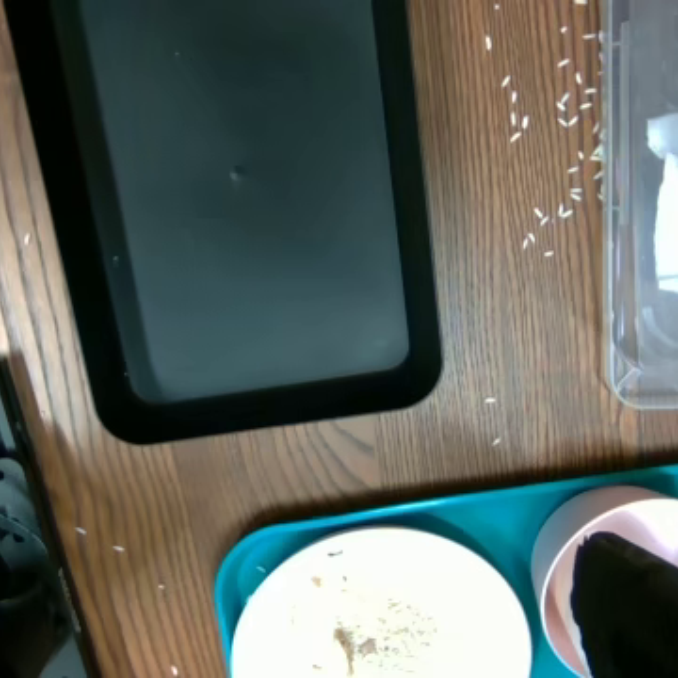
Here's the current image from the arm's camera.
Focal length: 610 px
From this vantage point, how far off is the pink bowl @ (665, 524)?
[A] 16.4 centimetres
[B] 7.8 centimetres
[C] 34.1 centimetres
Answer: [C] 34.1 centimetres
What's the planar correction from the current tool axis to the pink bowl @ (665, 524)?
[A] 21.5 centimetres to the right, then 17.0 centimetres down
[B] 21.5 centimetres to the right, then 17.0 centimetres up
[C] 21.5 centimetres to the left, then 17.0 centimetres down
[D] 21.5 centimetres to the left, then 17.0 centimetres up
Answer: [A] 21.5 centimetres to the right, then 17.0 centimetres down
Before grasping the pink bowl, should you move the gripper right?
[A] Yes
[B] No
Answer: [A] Yes
